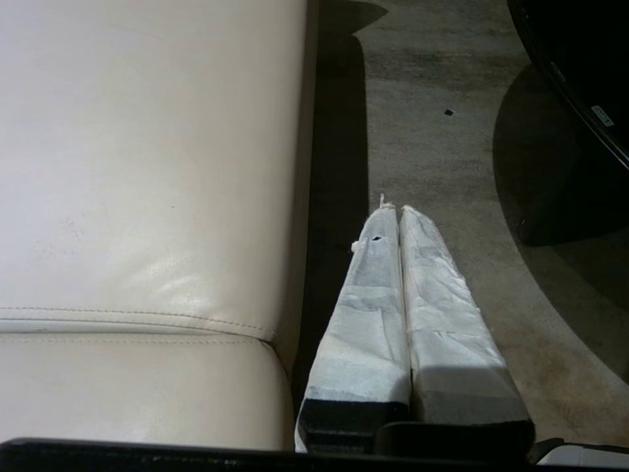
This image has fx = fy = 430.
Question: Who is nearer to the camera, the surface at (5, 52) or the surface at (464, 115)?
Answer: surface at (5, 52)

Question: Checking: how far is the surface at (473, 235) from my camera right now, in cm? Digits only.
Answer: 79.9

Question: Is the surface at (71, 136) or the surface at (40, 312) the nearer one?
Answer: surface at (40, 312)

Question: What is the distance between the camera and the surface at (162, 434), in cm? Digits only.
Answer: 25.4

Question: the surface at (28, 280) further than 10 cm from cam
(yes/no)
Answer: yes

